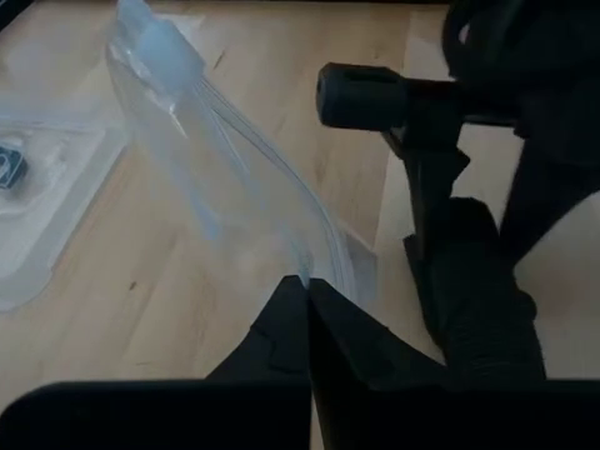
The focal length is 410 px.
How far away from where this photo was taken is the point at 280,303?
87mm

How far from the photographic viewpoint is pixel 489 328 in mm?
196

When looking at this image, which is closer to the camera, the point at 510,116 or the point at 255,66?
the point at 510,116

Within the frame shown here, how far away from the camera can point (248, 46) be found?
0.40 m

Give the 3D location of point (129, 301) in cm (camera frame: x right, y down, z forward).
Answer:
(-10.9, 4.9, 25.1)

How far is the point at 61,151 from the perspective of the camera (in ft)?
1.09

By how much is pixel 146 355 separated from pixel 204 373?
3.7 cm

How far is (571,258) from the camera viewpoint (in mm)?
250

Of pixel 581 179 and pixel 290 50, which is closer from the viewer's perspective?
pixel 581 179

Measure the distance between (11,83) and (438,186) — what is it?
437 millimetres

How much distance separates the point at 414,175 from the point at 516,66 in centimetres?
6.3

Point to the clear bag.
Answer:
(300, 265)

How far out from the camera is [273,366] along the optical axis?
0.200ft

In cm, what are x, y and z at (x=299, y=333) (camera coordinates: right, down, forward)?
(0.0, 2.0, 7.3)

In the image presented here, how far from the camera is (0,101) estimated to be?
0.38 metres

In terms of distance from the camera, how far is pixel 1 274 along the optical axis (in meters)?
0.27

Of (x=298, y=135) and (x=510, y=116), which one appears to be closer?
(x=510, y=116)

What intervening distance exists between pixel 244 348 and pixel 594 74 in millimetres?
144
